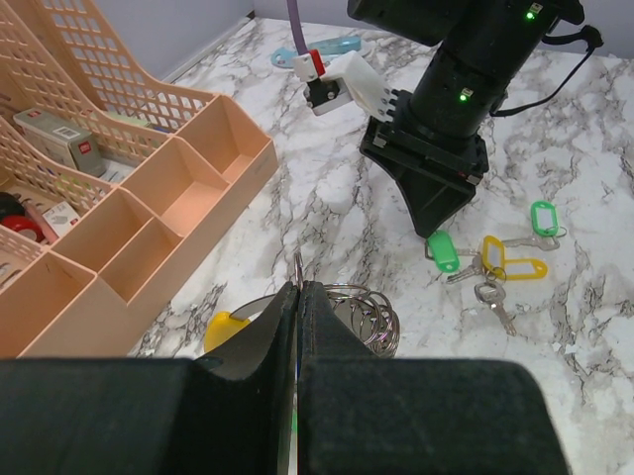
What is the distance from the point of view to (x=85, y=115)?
1.490 feet

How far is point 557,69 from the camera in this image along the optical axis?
55.4 cm

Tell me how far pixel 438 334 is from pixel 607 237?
7.87 inches

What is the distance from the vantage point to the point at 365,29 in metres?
0.695

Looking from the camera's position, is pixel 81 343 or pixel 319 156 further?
pixel 319 156

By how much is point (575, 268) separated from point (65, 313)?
42.7 cm

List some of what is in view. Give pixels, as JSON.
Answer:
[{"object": "keyring", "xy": [297, 265]}]

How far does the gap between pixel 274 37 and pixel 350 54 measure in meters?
0.491

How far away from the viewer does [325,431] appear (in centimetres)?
3.0

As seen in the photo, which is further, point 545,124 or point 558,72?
point 558,72

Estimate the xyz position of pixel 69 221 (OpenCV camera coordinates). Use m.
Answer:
(-0.283, -0.024, 0.434)

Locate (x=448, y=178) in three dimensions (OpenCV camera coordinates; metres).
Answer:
(0.102, -0.051, 0.309)

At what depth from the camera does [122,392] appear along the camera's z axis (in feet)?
0.104

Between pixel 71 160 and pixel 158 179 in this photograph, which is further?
pixel 71 160

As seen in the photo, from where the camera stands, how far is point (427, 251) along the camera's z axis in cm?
38.2

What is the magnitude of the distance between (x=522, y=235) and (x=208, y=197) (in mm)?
330

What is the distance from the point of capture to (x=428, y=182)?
326 mm

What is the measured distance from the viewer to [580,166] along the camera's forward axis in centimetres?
43.2
